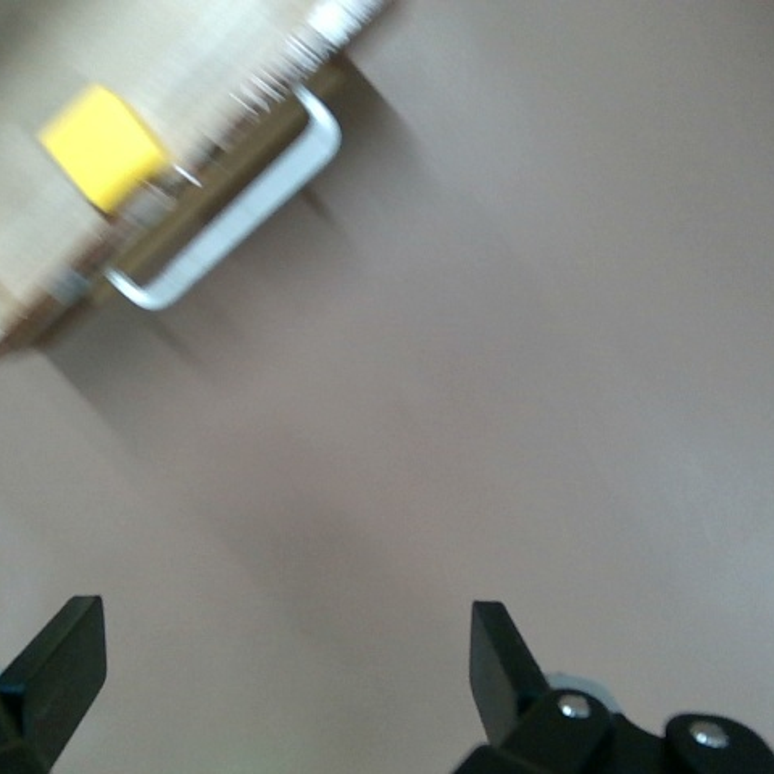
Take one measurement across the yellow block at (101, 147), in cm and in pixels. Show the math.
Real span ≈ 5.1 cm
Edges: (70, 175), (137, 118)
Span in pixels = √((137 − 70)² + (175 − 118)²) = 88 px
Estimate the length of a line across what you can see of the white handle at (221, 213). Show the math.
Real span ≈ 16.5 cm
Edges: (131, 301), (328, 110)
Span in pixels = √((328 − 131)² + (301 − 110)²) = 274 px
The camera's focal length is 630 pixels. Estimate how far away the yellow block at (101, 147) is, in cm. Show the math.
Distance from the camera = focal length × real span / span in pixels = 630 × 5.1 / 88 = 36.5 cm
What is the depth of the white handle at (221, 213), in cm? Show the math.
Distance from the camera = focal length × real span / span in pixels = 630 × 16.5 / 274 = 37.9 cm
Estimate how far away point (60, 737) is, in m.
0.126
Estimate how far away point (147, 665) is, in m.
0.592
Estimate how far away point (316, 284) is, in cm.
52.9
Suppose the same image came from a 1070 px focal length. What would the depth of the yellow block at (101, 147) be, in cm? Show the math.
Distance from the camera = focal length × real span / span in pixels = 1070 × 5.1 / 88 = 62.0 cm
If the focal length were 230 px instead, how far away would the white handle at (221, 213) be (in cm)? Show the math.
Distance from the camera = focal length × real span / span in pixels = 230 × 16.5 / 274 = 13.9 cm
